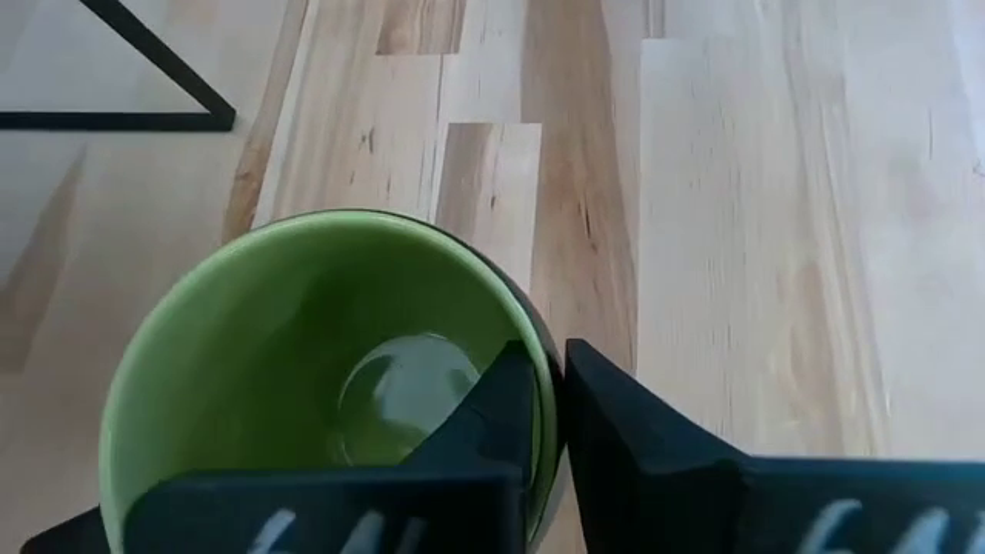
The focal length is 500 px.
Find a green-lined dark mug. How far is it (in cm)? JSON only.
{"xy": [347, 297], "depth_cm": 13.2}
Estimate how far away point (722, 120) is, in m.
0.225
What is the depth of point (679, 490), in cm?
4.9
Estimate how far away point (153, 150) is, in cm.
25.9
